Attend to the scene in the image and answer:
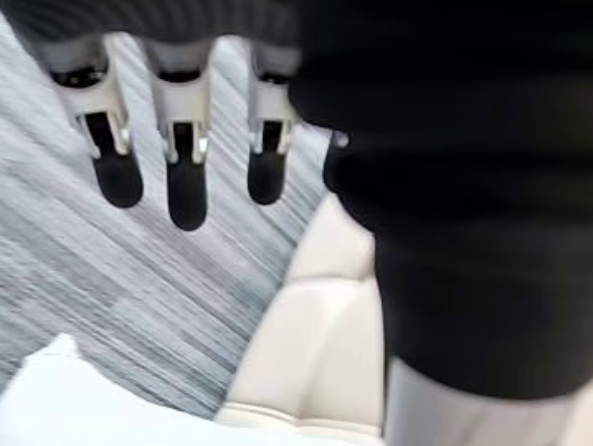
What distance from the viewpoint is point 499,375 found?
69 mm

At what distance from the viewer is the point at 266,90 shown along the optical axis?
152 mm

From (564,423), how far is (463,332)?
0.028 m

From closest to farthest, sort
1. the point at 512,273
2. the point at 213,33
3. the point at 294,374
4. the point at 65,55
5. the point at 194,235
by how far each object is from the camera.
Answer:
the point at 512,273 < the point at 213,33 < the point at 65,55 < the point at 294,374 < the point at 194,235

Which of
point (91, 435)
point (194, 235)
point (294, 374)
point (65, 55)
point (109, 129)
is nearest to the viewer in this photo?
point (65, 55)

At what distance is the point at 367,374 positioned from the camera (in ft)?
1.630

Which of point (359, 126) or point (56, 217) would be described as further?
point (56, 217)

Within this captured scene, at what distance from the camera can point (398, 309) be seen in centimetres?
7.2

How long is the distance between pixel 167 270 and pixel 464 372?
0.658 m

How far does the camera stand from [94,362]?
600 millimetres

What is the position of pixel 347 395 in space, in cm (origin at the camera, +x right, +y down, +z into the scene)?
(5.3, 17.4, 49.1)

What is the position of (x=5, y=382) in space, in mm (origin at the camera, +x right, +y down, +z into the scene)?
(-334, 181, 521)

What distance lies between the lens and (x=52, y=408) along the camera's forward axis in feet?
1.462

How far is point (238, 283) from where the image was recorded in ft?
2.517

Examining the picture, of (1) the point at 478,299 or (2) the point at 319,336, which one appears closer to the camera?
(1) the point at 478,299

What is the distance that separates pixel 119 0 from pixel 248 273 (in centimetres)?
71.7

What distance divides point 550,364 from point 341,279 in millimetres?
580

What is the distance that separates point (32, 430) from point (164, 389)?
239 mm

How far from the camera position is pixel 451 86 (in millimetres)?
58

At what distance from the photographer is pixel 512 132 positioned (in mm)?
58

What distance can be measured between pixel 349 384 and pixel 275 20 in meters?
0.473

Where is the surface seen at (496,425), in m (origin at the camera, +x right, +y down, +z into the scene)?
(0.030, 0.030, 0.074)
